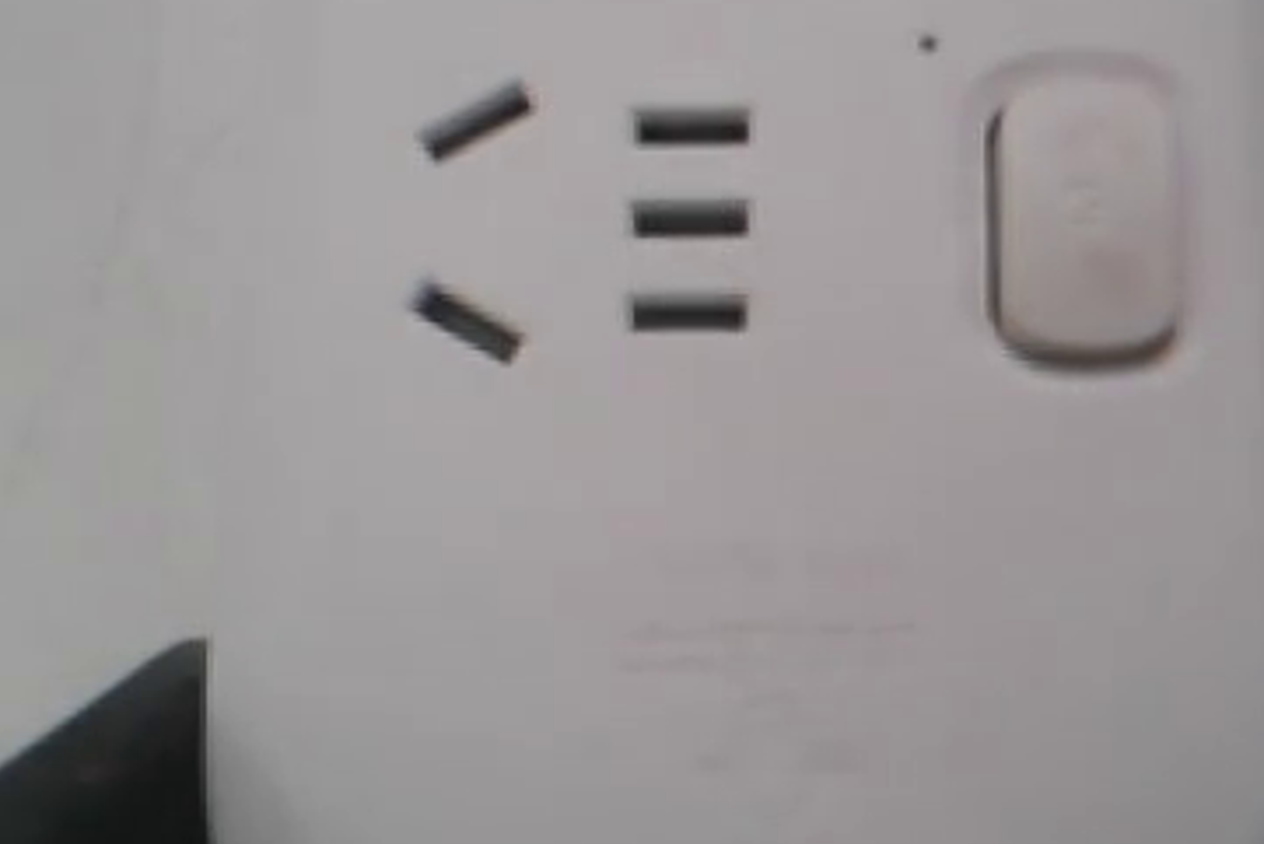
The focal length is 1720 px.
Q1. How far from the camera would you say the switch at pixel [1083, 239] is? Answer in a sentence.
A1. The distance from the camera to the switch at pixel [1083, 239] is 10.9 centimetres.

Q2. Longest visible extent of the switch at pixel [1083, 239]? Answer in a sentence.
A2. The overall length of the switch at pixel [1083, 239] works out to 1.9 centimetres.

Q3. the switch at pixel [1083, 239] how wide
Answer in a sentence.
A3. The true width of the switch at pixel [1083, 239] is 1.2 centimetres.

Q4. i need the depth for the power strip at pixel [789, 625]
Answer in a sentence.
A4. The power strip at pixel [789, 625] appears at a camera distance of 10.5 centimetres.

